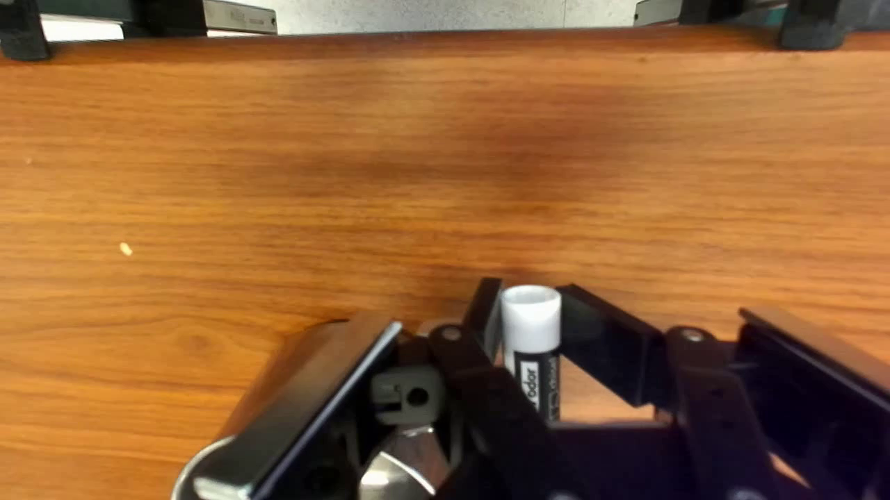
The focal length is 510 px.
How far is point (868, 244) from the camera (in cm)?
17.7
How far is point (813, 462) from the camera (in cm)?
11.1
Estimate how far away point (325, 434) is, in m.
0.094
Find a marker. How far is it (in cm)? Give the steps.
Location: (530, 301)
Edges: (504, 353), (557, 353)
Span in the image = 557 - 504 = 53 px
Actual span ~ 1.6 cm
Depth = focal length * actual span / span in the image = 510 * 1.6 / 53 = 15.4 cm
